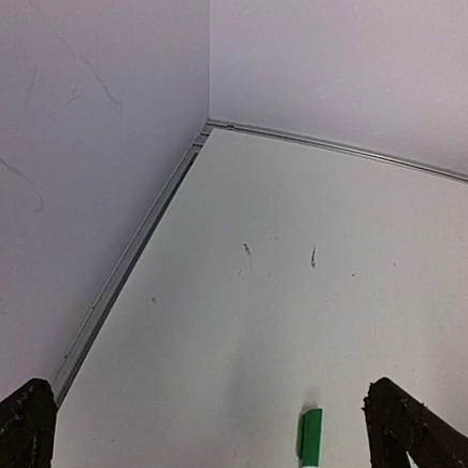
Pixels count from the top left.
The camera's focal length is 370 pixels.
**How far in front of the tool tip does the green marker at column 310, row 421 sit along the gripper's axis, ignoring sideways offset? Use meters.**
0.08 m

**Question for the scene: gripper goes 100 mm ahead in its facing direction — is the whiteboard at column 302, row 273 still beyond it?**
Yes

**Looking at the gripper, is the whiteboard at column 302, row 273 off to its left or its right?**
Right

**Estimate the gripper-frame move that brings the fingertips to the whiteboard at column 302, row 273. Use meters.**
Right: 0.08 m, down: 0.10 m, forward: 0.21 m

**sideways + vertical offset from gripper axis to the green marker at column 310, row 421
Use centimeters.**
Right: 7 cm, down: 14 cm

